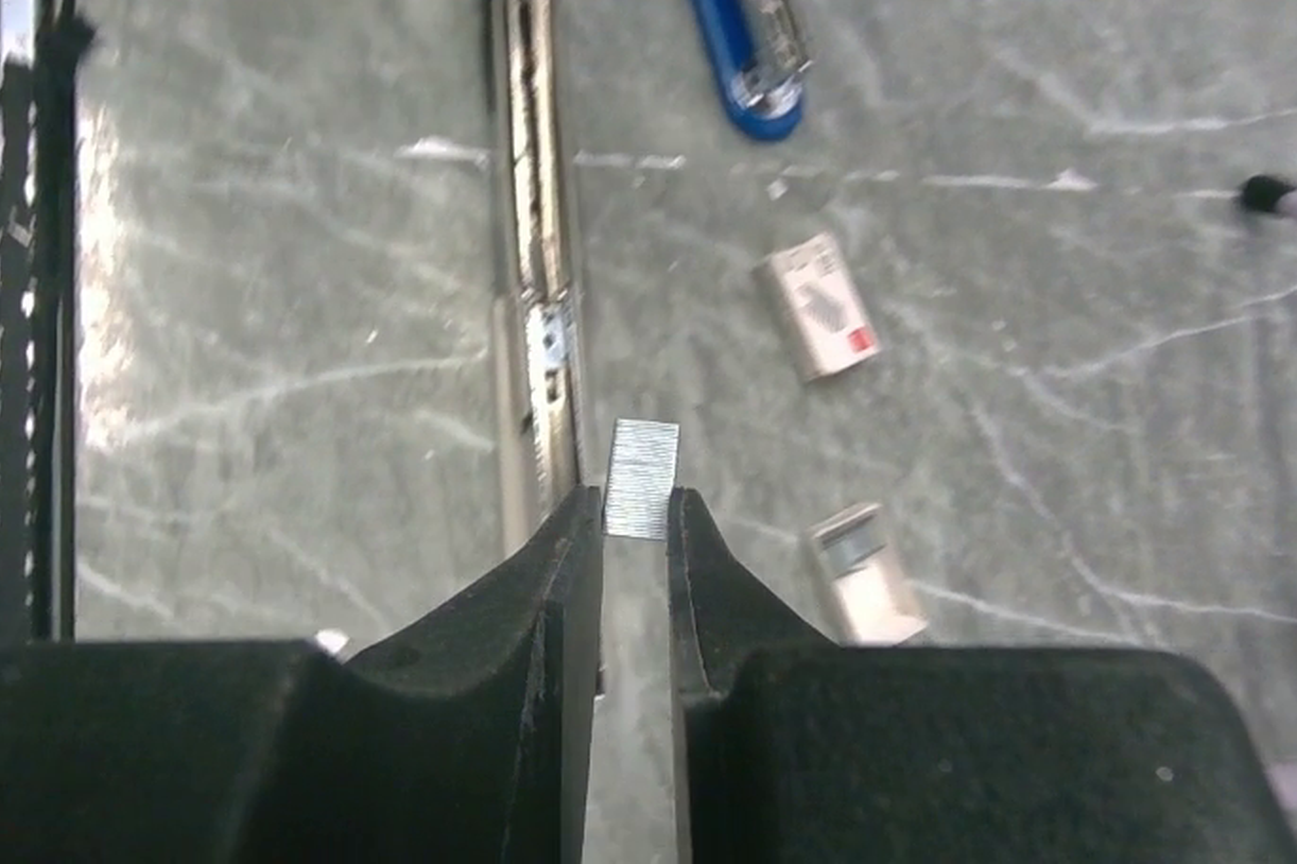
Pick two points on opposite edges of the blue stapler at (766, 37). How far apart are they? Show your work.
Real size ≈ 3.9 cm
Edges: (709, 54), (800, 28)
Size in pixels = √((800 − 709)² + (54 − 28)²) = 95 px
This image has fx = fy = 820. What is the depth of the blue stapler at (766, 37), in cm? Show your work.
Depth = focal length × real size / size in pixels = 820 × 3.9 / 95 = 33.7 cm
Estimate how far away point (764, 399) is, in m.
0.33
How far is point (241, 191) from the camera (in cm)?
28.1
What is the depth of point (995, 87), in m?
0.40
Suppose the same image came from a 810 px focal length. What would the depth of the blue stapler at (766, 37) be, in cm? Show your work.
Depth = focal length × real size / size in pixels = 810 × 3.9 / 95 = 33.3 cm
